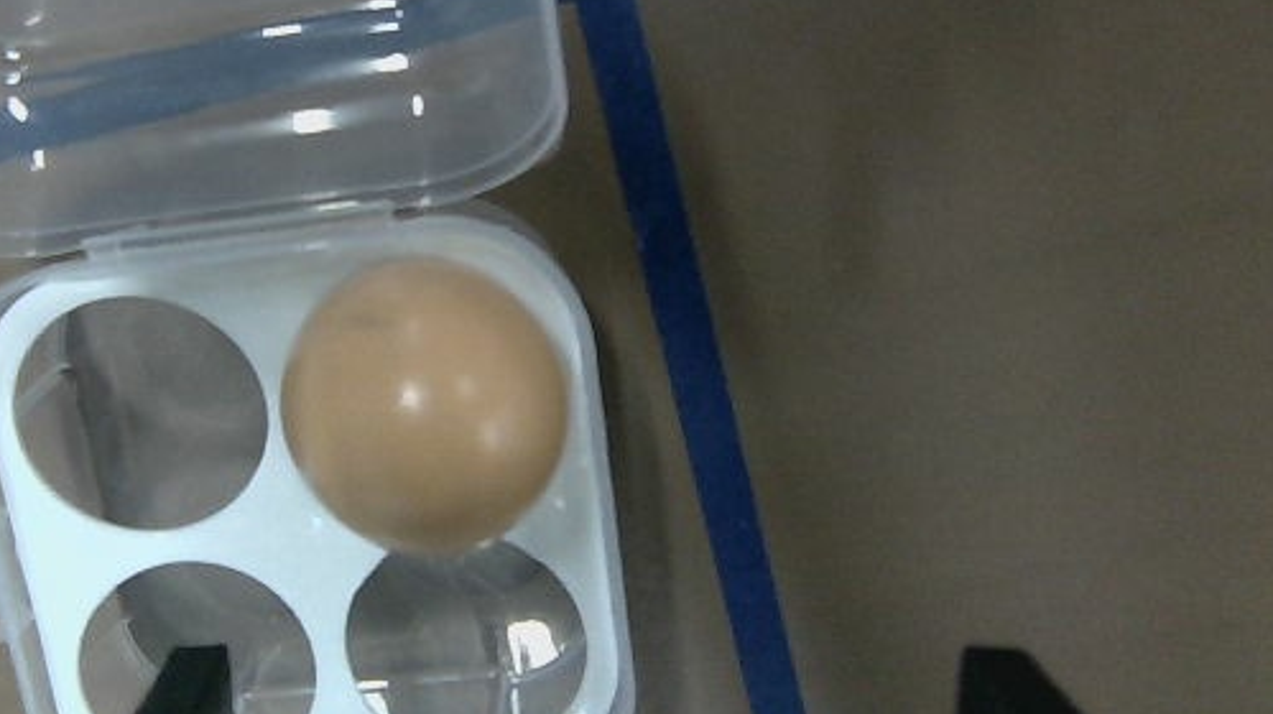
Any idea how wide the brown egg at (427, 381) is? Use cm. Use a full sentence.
Side to side, the width of the brown egg at (427, 381) is about 4.2 cm.

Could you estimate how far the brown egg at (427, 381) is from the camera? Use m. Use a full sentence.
From the viewpoint of this photo, the brown egg at (427, 381) is 0.161 m away.

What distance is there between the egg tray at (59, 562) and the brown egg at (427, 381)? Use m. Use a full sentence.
The actual distance between the egg tray at (59, 562) and the brown egg at (427, 381) is close to 0.078 m.

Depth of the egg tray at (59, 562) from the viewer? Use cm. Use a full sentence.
The distance between the lens and the egg tray at (59, 562) is 19.5 cm.

